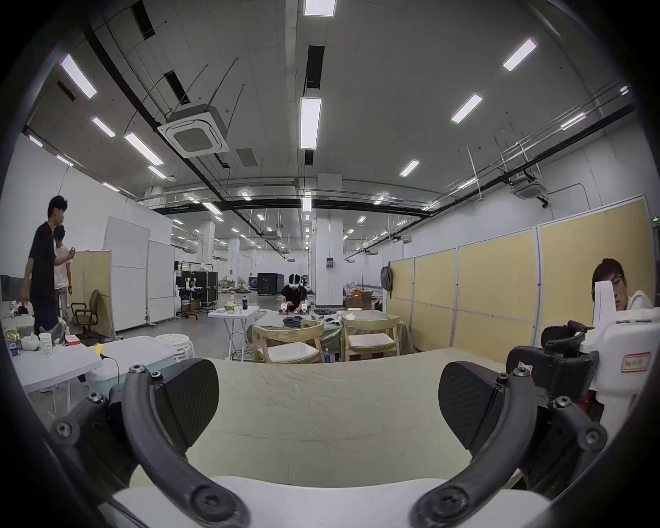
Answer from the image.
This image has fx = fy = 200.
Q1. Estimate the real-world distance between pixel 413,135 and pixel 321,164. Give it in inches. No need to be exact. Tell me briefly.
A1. The segment joining pixel 413,135 and pixel 321,164 has a length of 137 in.

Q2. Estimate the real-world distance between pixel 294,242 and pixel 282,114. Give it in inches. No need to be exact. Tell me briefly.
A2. The segment joining pixel 294,242 and pixel 282,114 has a length of 218 in.

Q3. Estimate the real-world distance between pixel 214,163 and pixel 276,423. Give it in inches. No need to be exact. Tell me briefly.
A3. The segment joining pixel 214,163 and pixel 276,423 has a length of 316 in.

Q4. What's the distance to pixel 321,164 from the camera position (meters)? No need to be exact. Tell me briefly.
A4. The camera sees pixel 321,164 at a depth of 6.75 m.

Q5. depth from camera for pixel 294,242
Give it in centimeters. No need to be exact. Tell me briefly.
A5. From the lens, pixel 294,242 is about 874 cm away.

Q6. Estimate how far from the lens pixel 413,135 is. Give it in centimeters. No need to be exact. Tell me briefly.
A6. From the viewpoint of this photo, pixel 413,135 is 481 cm away.

